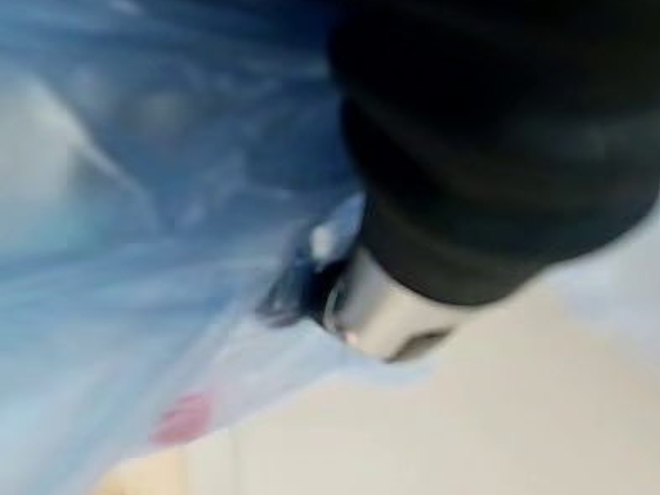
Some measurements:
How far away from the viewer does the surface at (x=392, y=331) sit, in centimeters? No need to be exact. The camera is 11 cm from the surface at (x=392, y=331).
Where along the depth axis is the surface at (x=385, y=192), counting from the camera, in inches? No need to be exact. 3 in, roughly.
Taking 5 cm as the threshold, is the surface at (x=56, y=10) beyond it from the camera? yep
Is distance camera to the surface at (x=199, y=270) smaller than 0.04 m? nope
